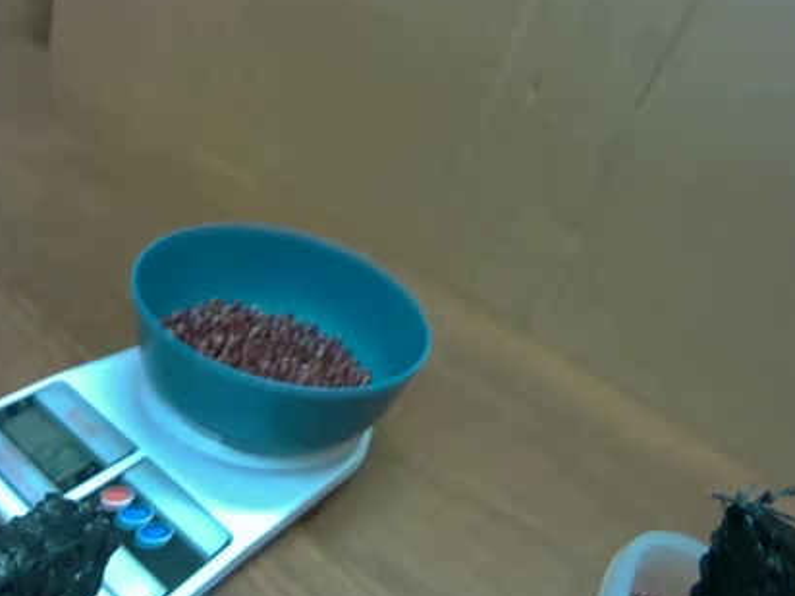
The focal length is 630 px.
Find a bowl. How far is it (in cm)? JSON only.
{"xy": [271, 267], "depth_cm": 42.3}
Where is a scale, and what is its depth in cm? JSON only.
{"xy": [82, 438], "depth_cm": 32.5}
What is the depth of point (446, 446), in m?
0.46
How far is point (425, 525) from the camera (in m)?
0.38
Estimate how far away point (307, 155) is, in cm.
74.9
